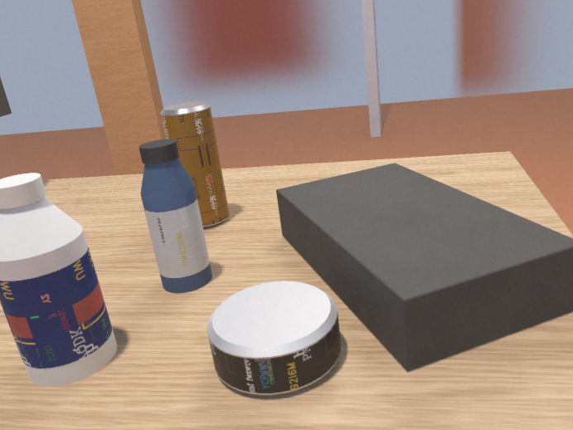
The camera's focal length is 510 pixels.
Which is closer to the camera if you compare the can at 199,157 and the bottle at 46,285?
The bottle
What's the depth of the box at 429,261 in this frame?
Roughly 331 mm
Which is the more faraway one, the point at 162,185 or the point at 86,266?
The point at 162,185
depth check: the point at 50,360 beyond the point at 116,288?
No
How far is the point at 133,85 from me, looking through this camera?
Roughly 2641 mm
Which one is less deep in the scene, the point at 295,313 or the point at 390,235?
The point at 295,313
